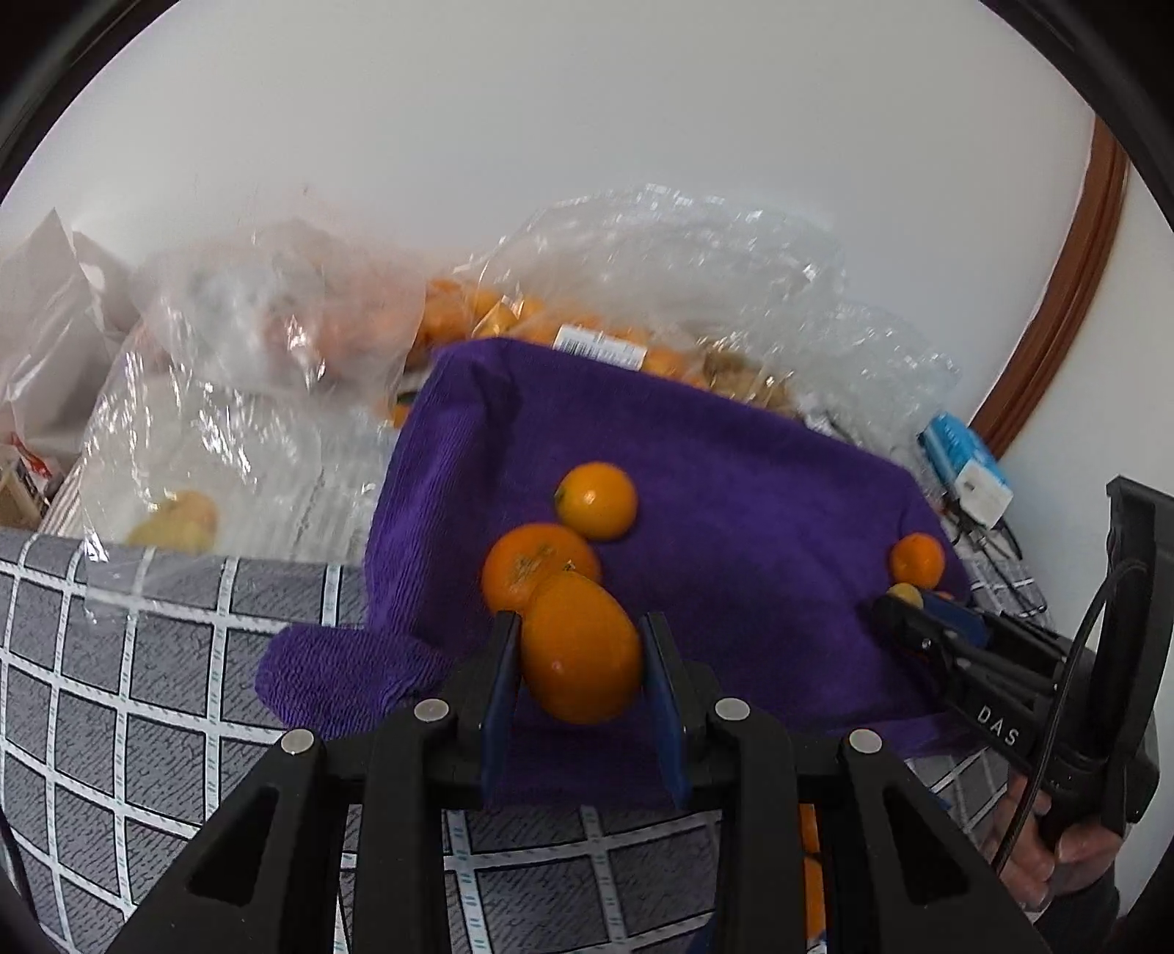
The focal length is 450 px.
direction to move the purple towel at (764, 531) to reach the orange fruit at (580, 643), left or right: left
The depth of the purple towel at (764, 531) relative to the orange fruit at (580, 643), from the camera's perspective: farther.
